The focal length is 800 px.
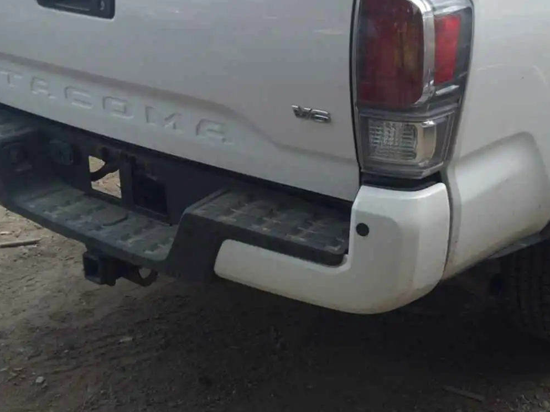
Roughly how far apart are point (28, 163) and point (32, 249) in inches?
49.0

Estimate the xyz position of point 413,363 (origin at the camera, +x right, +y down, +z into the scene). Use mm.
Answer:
(473, 536, 2748)

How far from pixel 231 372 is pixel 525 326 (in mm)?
987

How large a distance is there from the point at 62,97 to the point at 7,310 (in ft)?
3.81

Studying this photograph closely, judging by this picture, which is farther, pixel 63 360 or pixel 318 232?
pixel 63 360

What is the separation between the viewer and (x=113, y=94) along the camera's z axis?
2.28m

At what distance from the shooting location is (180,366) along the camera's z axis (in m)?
2.83

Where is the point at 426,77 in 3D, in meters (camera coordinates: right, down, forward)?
(0.32, -0.27, 1.64)

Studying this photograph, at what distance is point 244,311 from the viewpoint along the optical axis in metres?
3.11

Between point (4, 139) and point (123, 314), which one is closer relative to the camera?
point (4, 139)

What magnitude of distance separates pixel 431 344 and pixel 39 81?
1579 millimetres

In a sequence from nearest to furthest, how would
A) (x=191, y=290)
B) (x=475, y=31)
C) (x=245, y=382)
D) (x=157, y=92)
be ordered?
(x=475, y=31), (x=157, y=92), (x=245, y=382), (x=191, y=290)

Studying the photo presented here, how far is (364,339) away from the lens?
290 centimetres

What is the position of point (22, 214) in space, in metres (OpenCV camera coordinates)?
(-0.75, 0.02, 2.50)

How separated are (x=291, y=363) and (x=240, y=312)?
1.26 feet

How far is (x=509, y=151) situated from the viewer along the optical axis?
1.93 m

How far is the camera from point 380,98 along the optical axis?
1.69 m

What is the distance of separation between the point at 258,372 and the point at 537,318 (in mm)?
944

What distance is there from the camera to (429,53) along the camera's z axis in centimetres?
162

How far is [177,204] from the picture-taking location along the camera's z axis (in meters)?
2.28

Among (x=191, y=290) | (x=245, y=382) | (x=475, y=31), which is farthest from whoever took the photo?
(x=191, y=290)

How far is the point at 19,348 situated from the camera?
301cm

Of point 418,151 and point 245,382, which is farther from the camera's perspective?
point 245,382
